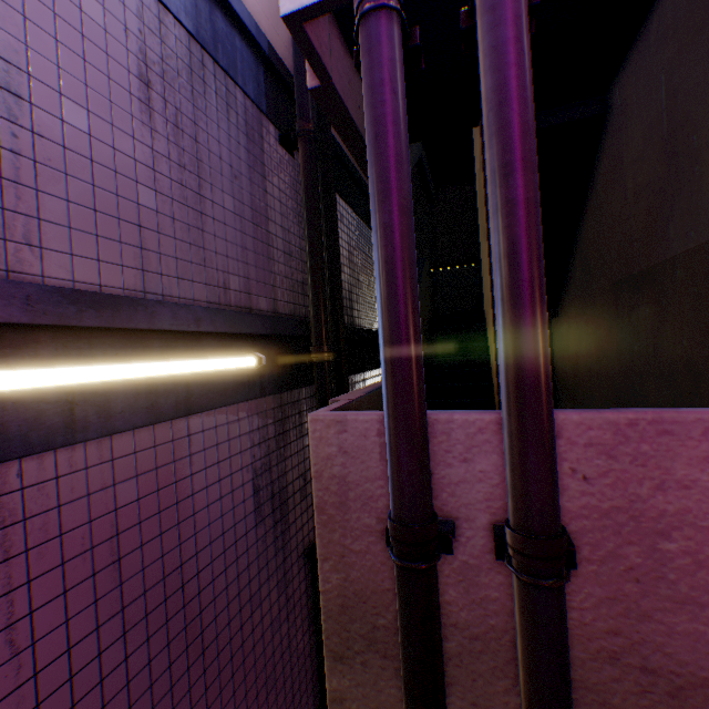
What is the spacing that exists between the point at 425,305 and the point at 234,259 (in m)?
5.13

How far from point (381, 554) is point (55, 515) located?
1.71 metres

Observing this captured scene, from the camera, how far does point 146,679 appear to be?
2082 mm

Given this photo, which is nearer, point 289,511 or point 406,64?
point 406,64

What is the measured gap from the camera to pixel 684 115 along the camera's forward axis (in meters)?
2.71

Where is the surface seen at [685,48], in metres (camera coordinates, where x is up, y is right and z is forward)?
(2.29, 2.47, 2.64)

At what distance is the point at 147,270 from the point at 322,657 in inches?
168

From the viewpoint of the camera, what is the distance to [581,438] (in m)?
1.78

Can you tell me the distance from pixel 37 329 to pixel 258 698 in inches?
135

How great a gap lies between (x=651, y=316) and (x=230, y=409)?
13.1ft

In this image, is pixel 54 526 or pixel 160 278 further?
pixel 160 278

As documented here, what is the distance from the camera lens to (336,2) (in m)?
2.18

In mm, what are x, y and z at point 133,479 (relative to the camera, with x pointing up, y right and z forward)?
(-731, -1297, 2080)

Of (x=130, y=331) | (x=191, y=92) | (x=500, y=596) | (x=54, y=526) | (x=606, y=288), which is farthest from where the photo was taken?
(x=606, y=288)

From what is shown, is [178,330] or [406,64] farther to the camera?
[178,330]

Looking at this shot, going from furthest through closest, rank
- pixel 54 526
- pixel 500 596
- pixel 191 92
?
pixel 191 92
pixel 500 596
pixel 54 526

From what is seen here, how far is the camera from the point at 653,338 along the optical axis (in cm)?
340

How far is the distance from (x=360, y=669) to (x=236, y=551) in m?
1.26

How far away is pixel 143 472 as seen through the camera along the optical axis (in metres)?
2.14

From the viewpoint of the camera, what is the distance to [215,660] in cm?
260

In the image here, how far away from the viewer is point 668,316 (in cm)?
311

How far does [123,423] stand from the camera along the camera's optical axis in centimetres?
202

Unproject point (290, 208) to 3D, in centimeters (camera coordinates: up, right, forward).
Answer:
(170, -74, 414)
